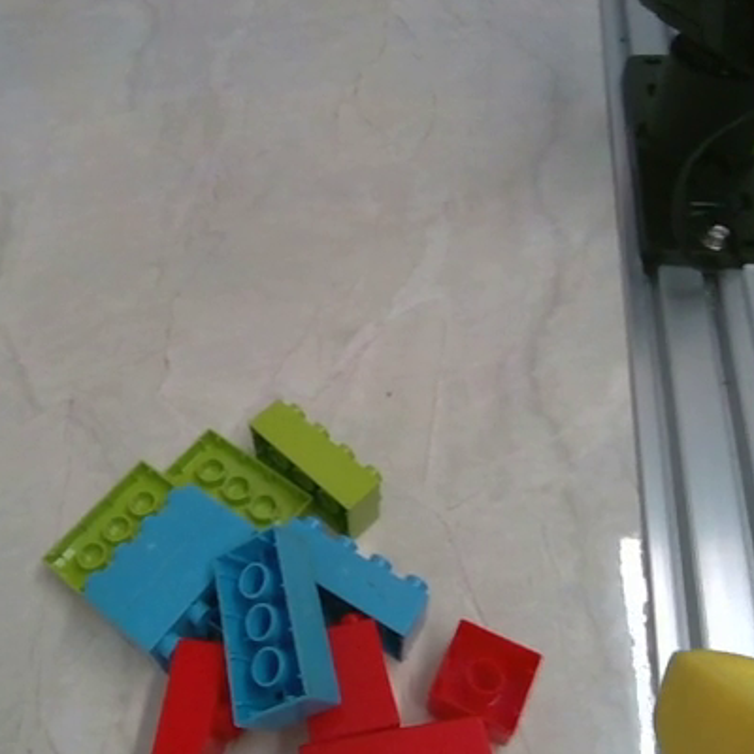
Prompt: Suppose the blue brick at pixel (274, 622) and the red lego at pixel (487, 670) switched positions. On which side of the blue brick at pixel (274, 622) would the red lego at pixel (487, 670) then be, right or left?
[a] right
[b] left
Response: [b] left

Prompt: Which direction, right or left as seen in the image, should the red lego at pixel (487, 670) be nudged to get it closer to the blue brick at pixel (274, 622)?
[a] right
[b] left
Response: [b] left

